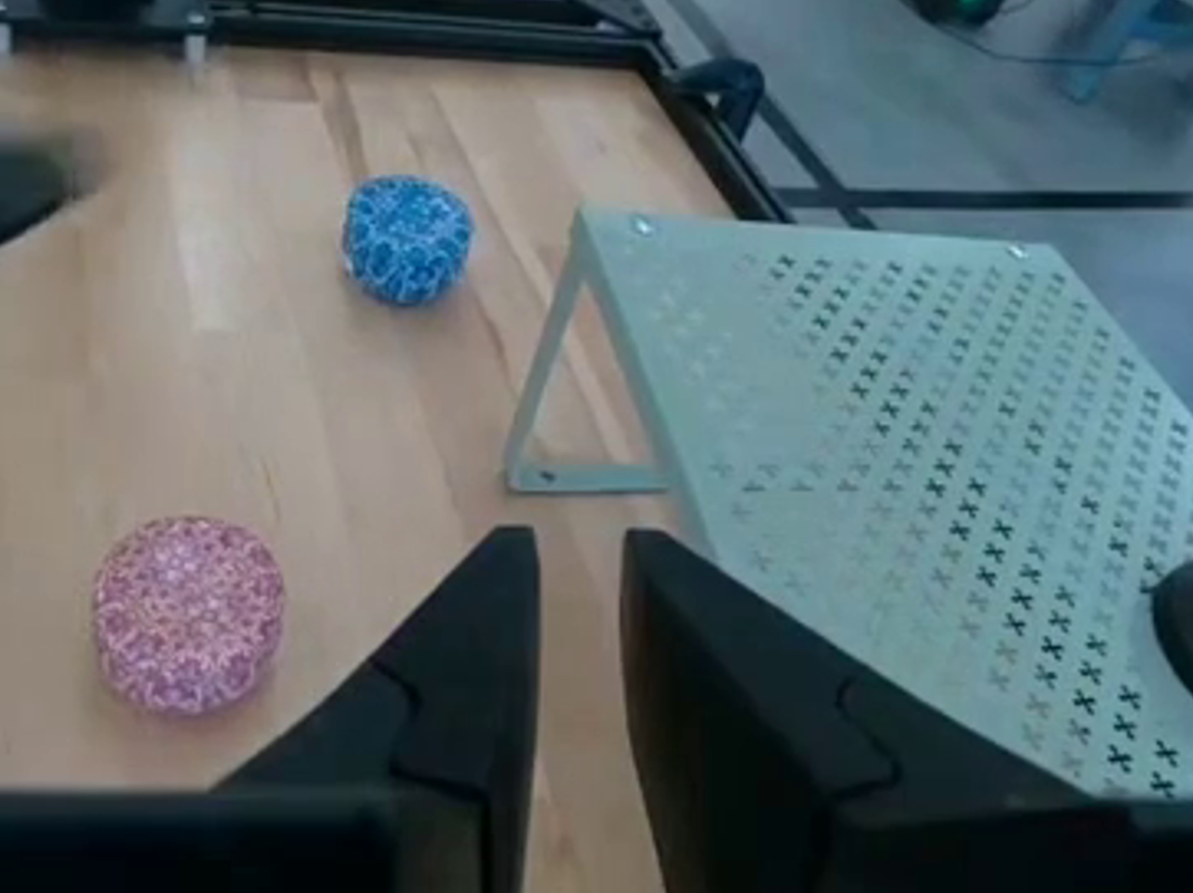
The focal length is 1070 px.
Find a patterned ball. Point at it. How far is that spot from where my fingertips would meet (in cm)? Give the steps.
Where the fingertips would meet: at (593, 573), depth ≈ 10.9 cm
Patterned ball: at (189, 578), depth ≈ 35.3 cm
Ahead = object depth - fingertip depth = 35.3 - 10.9 = 24.4 cm
Right of the fingertips ≈ -11.0 cm
Down from the fingertips ≈ 4.3 cm
Total distance = sqrt(ahead^2 + right^2 + down^2) = sqrt(24.4^2 + (-11.0)^2 + 4.3^2) = 27.1 cm
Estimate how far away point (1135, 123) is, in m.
3.067
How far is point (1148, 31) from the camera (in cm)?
308.8
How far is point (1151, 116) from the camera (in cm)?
313.6
